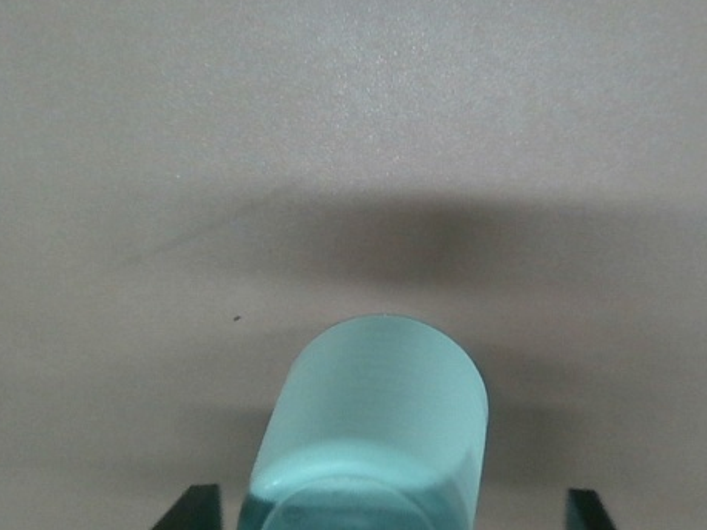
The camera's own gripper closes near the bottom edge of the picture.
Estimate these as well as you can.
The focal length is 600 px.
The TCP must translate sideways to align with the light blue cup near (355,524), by 0.009 m to the left.
